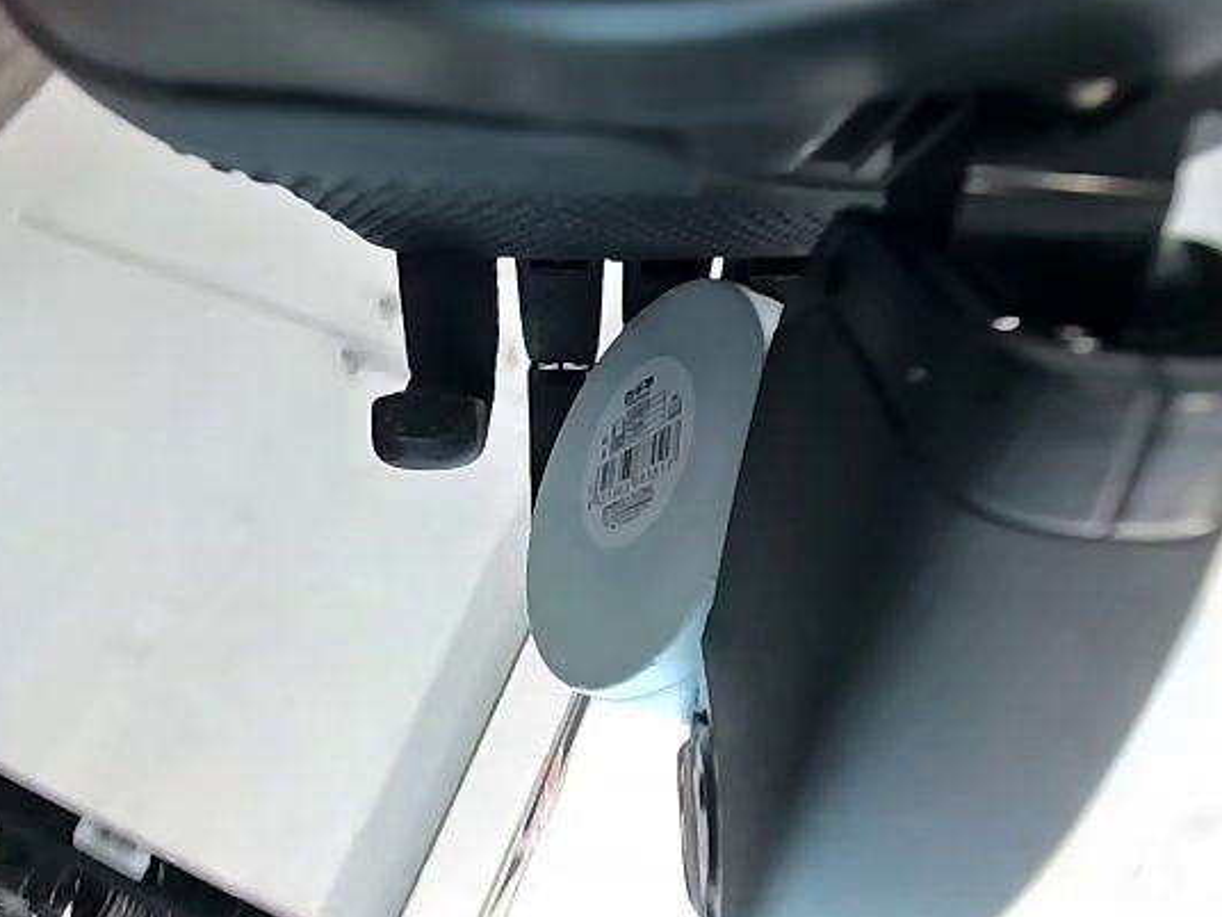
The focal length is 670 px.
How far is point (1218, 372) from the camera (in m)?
0.038
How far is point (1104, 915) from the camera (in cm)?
44.5
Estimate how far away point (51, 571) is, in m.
0.524
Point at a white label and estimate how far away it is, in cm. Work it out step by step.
Pixel: (646, 427)
Opposite edges: (607, 546), (669, 360)
Apparent span = sqrt((669 - 607)^2 + (546 - 360)^2) = 196 px
Physical span: about 2.8 cm
Distance = focal length * physical span / apparent span = 670 * 2.8 / 196 = 9.6 cm
